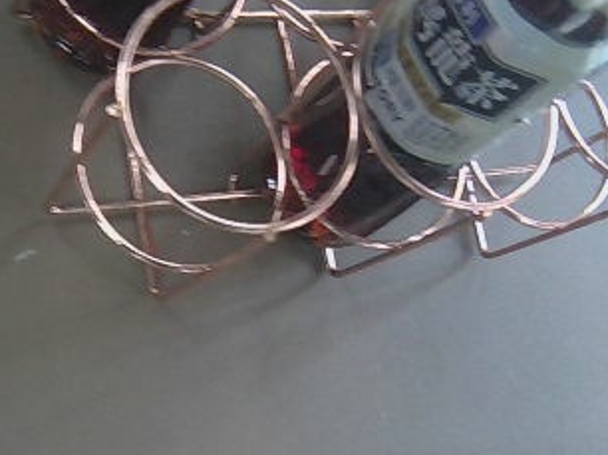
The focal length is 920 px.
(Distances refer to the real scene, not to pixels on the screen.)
| direct distance pixel 48,388–pixel 138,326 | 5 centimetres. |
| depth excess of pixel 255,163 over pixel 527,16 | 15 centimetres. |
| pixel 48,388 range from camera | 37 centimetres. |
| pixel 352,114 or pixel 138,326 farther away | Pixel 138,326. |
